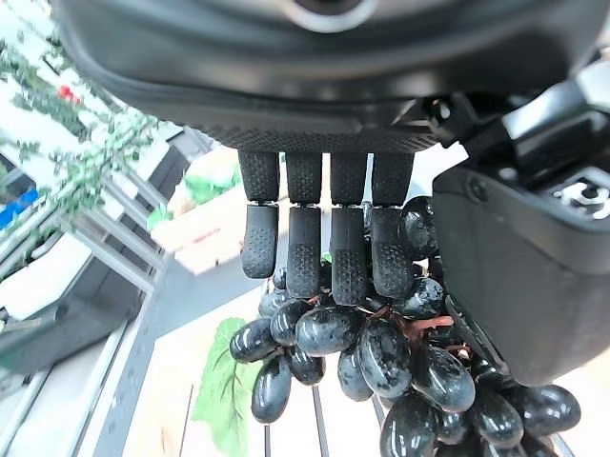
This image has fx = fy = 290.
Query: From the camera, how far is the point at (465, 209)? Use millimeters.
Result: 65 millimeters
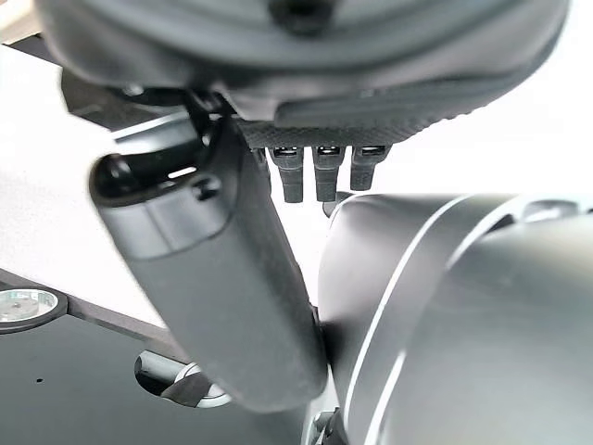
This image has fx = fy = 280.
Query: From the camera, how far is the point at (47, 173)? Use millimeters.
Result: 641 millimeters
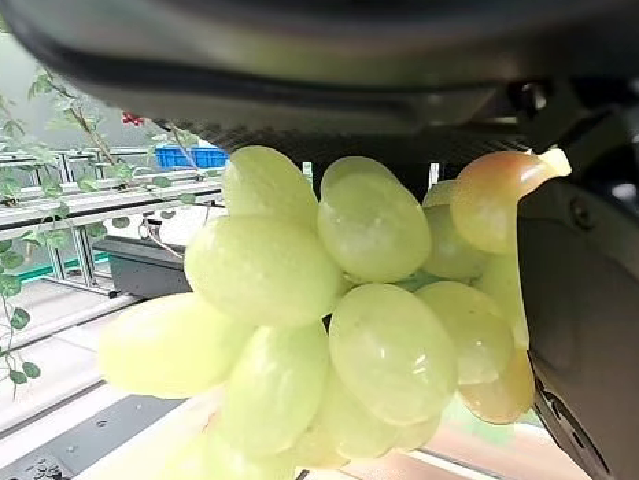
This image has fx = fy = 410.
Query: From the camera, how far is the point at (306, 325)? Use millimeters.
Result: 84 millimeters
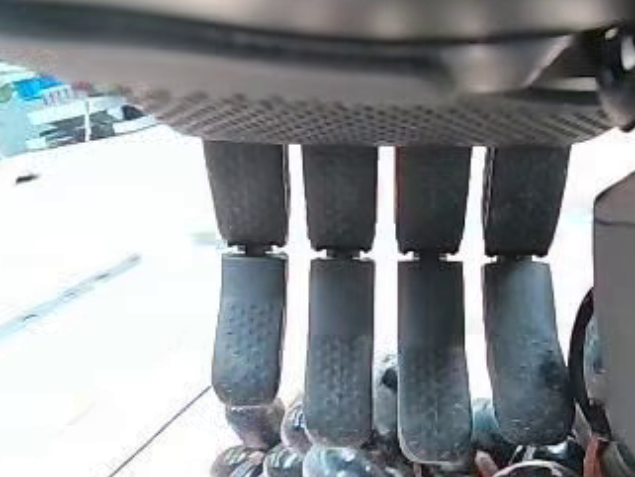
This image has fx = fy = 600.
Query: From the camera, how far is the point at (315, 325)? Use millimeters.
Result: 132 millimeters
